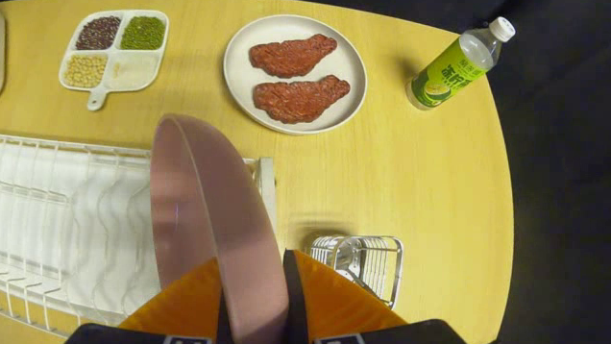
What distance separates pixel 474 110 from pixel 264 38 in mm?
384

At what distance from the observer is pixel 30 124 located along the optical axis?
0.30 m

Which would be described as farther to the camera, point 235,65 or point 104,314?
point 235,65

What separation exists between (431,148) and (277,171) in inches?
9.41

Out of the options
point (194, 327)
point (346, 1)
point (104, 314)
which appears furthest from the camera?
point (346, 1)

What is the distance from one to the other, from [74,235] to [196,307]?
303 mm

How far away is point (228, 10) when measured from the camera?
1.393 feet

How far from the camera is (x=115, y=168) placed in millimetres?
317

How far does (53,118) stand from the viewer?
31.4 centimetres

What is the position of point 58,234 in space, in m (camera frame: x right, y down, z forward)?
(-0.284, 0.099, 0.282)

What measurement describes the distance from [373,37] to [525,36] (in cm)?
50.0

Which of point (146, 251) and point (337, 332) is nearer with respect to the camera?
point (337, 332)

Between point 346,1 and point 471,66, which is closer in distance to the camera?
point 471,66

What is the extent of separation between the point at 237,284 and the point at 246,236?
0.02 metres

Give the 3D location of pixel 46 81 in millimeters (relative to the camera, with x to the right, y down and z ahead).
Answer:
(-371, -137, 322)

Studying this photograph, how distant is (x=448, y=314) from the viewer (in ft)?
1.27

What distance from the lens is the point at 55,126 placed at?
31.3cm

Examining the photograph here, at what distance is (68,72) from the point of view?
331 mm

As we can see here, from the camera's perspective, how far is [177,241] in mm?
228

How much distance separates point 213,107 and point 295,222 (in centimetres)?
19.4

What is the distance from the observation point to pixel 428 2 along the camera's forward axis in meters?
0.58

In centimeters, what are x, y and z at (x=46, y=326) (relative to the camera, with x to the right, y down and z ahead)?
(-31.2, 25.0, 24.9)

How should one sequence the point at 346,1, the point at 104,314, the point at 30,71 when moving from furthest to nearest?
1. the point at 346,1
2. the point at 30,71
3. the point at 104,314
